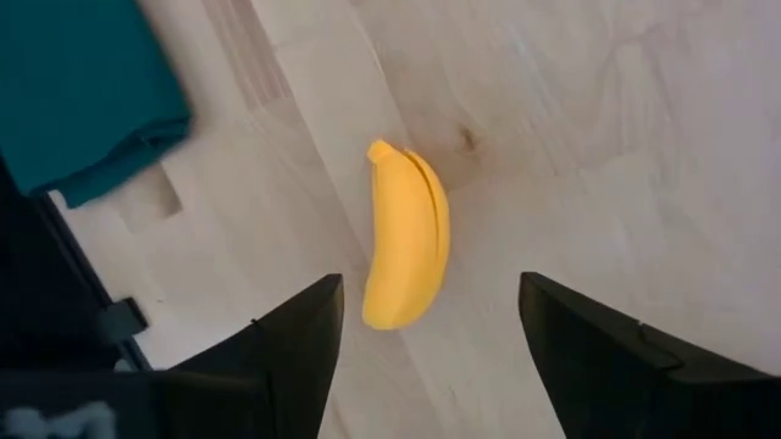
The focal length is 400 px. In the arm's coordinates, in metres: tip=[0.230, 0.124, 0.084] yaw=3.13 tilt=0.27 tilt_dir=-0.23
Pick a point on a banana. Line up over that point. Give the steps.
Banana: at (408, 193)
Going straight down, the gripper lands at: (463, 204)
Offset right in the image ≈ -0.022 m
Offset up in the image ≈ 0.010 m
Image right, in the arm's axes = (cos(yaw), sin(yaw)) = (cos(3.13), sin(3.13)) = (-1.000, 0.012)
Image up, in the arm's axes = (-sin(yaw), cos(yaw)) = (-0.012, -1.000)
Move = offset right * image right + offset up * image up = -0.022 * (-1.000, 0.012) + 0.010 * (-0.012, -1.000) = (0.022, -0.010) m
Target = tip + move = (0.230, 0.124) + (0.022, -0.010) = (0.252, 0.114) m
Distance to move = sqrt(0.022^2 + (-0.010)^2) = 0.024 m
Lined up before moving (within 0.02 m)? 0.024 >= 0.02, so no
